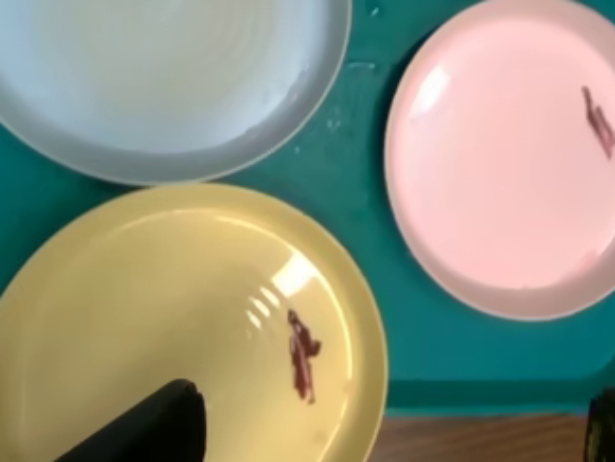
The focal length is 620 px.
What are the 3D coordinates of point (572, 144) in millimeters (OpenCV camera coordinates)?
(162, -52, 356)

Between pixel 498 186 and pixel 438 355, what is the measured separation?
10.5 centimetres

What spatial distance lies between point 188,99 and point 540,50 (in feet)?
0.671

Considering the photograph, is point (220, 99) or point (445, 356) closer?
point (220, 99)

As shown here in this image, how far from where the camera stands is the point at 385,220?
344 mm

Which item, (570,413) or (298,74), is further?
(570,413)

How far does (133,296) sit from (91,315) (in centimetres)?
2.0

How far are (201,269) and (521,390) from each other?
0.654ft

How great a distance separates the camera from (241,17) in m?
0.320

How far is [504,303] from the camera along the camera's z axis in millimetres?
346

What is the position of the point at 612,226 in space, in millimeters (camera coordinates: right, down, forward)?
(191, -2, 363)

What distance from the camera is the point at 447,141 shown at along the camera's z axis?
34.2cm

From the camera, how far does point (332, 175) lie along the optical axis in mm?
337

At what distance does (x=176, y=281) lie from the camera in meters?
0.320

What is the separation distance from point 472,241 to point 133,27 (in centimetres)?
21.3

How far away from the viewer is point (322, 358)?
1.088 ft

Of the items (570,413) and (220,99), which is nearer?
(220,99)

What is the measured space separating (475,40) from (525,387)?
0.208 m

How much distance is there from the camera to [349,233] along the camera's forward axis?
34.0 cm

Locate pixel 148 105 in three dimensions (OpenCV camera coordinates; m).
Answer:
(-0.078, -0.063, 0.316)

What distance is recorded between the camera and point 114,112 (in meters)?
0.314
